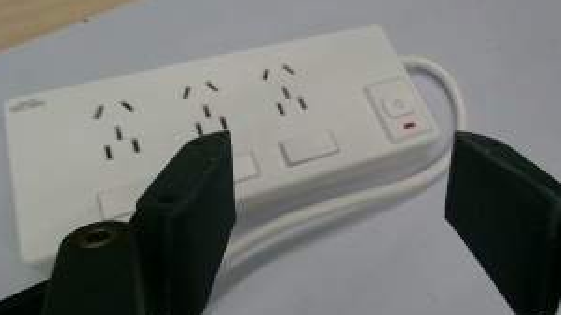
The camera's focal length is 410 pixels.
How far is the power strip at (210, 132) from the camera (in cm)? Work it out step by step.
Actual size: about 20.8 cm
Edges: (14, 188), (409, 77)
Apparent size = sqrt((409 - 14)^2 + (188 - 77)^2) = 410 px
Distance = focal length * actual size / apparent size = 410 * 20.8 / 410 = 20.8 cm
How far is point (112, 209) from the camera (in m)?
0.180
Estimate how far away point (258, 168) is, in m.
0.201
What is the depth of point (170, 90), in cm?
21.2
